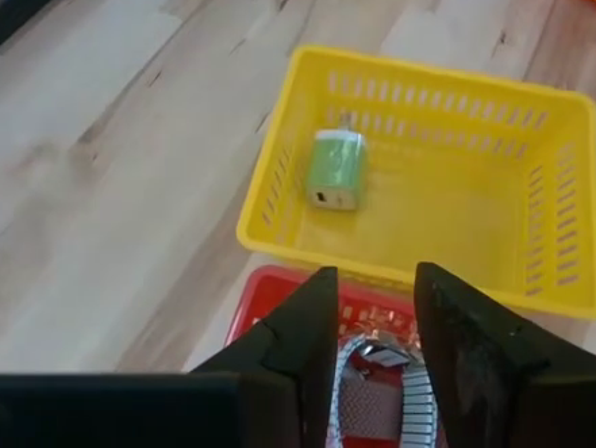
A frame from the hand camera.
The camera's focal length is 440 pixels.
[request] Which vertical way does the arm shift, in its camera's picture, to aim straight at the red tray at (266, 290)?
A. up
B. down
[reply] B
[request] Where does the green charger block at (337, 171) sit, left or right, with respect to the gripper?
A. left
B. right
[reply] A
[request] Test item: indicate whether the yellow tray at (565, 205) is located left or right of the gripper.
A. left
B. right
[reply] B
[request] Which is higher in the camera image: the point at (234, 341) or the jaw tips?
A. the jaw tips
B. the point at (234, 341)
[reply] A
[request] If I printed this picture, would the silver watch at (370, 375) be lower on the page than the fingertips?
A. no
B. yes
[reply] B
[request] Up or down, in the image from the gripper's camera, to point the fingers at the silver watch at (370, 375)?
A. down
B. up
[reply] A
